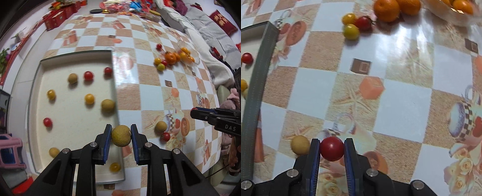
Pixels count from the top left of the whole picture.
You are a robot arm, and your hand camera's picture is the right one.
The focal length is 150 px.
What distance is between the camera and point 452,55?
0.597 feet

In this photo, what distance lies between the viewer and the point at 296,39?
229mm

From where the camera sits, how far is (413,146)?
0.17 metres

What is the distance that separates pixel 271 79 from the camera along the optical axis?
0.728ft

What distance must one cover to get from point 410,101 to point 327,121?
108 mm

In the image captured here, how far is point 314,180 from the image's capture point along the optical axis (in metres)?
0.07

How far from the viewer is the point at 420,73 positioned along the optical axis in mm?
185

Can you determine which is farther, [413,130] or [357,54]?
[357,54]

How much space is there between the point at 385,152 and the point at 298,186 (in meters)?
0.13

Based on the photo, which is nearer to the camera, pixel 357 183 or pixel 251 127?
pixel 357 183

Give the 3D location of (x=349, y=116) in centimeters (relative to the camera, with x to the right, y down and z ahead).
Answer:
(-1.5, 2.3, 18.9)

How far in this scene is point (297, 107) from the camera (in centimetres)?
20.3

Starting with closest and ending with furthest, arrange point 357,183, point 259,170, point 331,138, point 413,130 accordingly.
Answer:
point 357,183 → point 331,138 → point 413,130 → point 259,170

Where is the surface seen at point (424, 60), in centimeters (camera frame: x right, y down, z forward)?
(8.5, -4.9, 18.7)

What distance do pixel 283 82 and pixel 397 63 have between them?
17.0 centimetres

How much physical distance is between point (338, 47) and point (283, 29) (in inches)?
5.04

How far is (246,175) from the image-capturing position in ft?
0.58

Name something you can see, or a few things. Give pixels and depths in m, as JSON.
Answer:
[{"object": "red cherry tomato", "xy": [331, 149], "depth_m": 0.112}, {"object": "loose longan", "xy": [300, 145], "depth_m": 0.169}]
